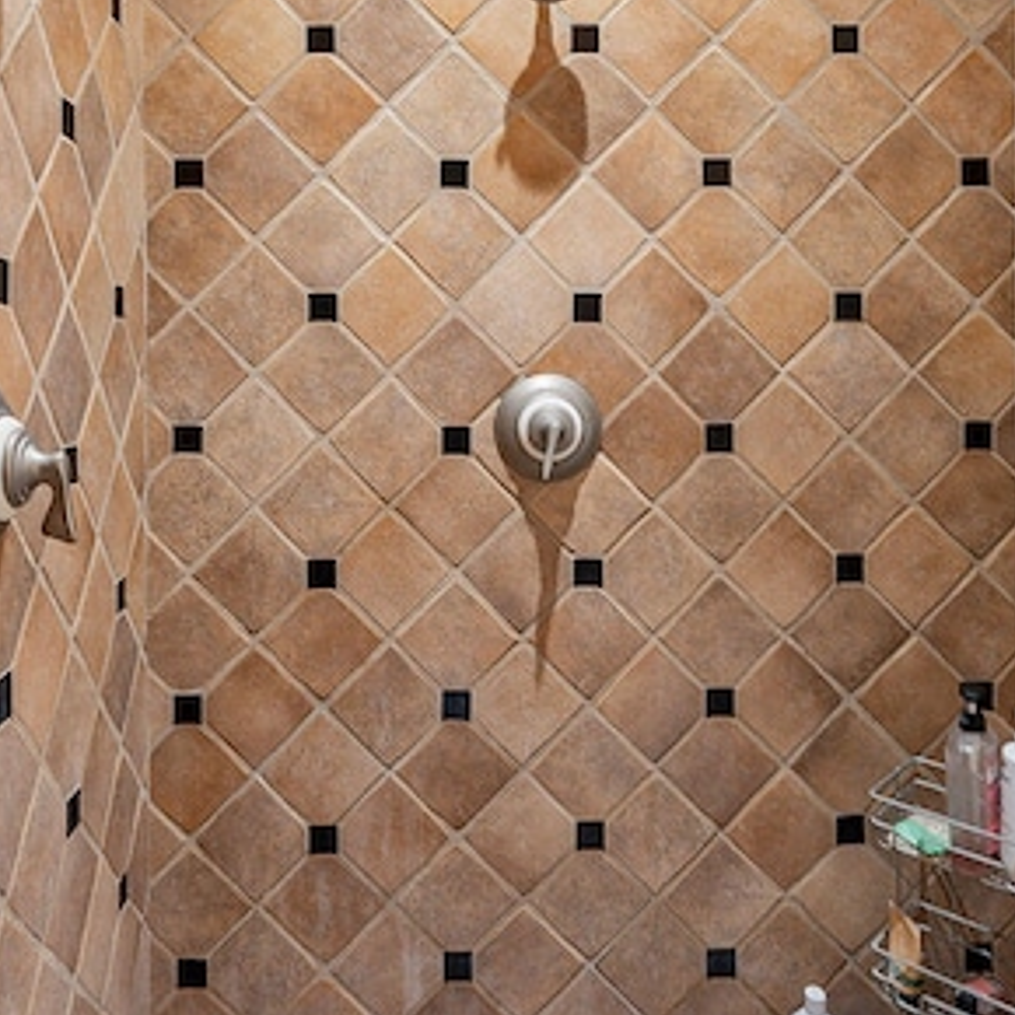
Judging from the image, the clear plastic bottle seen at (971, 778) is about 20.1 cm long.
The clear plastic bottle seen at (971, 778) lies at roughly 115.2 cm from the camera.
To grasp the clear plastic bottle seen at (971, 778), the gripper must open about 5.3 cm.
